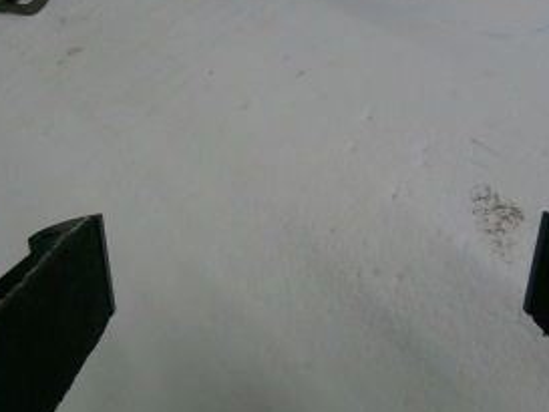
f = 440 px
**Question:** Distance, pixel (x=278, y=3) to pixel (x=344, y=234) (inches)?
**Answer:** roughly 6.0 in

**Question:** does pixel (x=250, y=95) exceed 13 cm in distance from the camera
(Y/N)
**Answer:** Y

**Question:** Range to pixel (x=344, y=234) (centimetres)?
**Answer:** It's roughly 15.9 cm from the lens.

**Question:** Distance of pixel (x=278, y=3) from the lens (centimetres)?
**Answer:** Maybe 24.5 cm.

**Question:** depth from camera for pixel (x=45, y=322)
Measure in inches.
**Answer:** Maybe 2.8 in.

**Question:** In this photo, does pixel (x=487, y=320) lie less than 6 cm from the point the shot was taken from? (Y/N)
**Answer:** N

